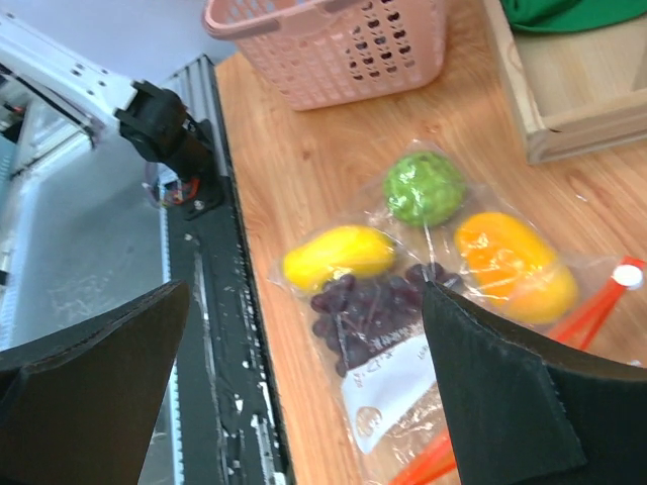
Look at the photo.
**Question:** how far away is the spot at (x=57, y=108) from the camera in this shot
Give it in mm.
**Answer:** I'd estimate 799 millimeters.

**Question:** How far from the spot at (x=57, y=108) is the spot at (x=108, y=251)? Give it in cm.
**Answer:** Around 37.7 centimeters.

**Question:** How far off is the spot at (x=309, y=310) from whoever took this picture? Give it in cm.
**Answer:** About 37.9 centimeters from the camera.

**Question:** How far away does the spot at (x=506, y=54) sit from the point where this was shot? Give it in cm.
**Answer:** Approximately 41.3 centimeters.

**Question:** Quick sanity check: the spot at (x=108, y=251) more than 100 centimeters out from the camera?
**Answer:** No.

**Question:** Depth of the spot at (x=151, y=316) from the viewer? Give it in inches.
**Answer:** Looks like 4.7 inches.

